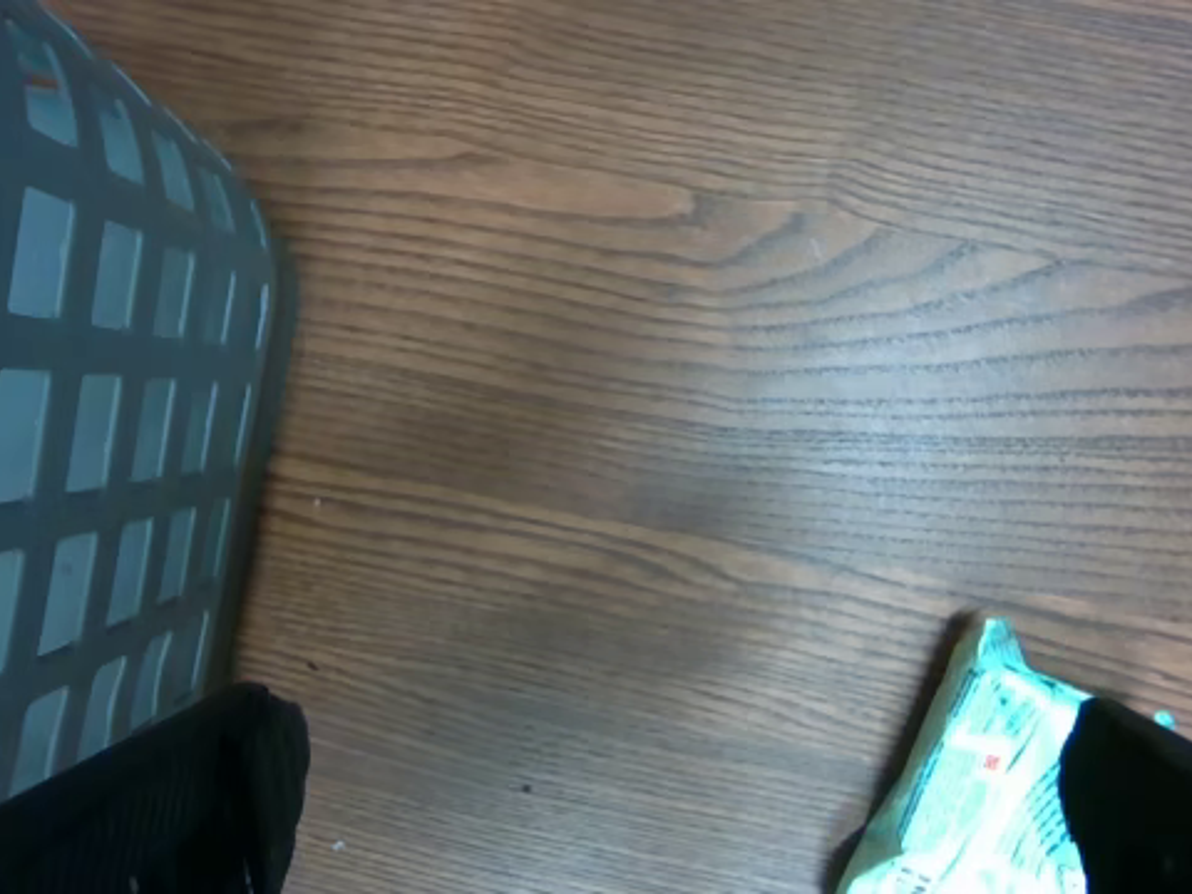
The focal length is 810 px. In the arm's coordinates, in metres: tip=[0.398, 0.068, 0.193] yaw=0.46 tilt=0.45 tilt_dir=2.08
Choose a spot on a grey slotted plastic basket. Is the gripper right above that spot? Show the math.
Grey slotted plastic basket: at (85, 284)
Spot straight below the gripper: (680, 540)
Gap right in the picture ≈ -0.122 m
Gap up in the picture ≈ 0.067 m
Picture right, in the arm's axes = (cos(yaw), sin(yaw)) = (cos(0.46), sin(0.46)) = (0.896, 0.444)
Picture up, in the arm's axes = (-sin(yaw), cos(yaw)) = (-0.444, 0.896)
Move = gap right · picture right + gap up · picture up = -0.122 · (0.896, 0.444) + 0.067 · (-0.444, 0.896) = (-0.139, 0.006) m
Goal = tip + move = (0.398, 0.068) + (-0.139, 0.006) = (0.259, 0.074) m
Length of the move = √((-0.139)² + 0.006²) = 0.139 m
Lined up (within 0.02 m)? 0.139 ≥ 0.02, so no
